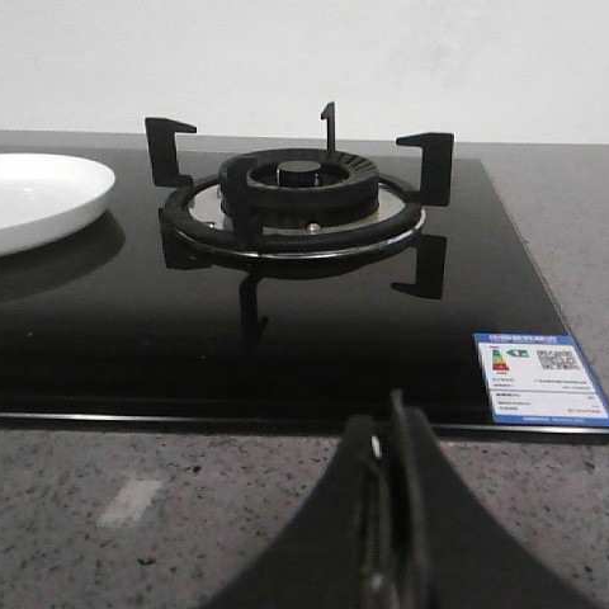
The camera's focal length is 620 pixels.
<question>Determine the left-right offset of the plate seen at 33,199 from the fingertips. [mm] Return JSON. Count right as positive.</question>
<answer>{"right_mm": -248}</answer>
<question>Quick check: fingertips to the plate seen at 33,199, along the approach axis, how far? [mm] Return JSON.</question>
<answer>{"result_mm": 341}</answer>
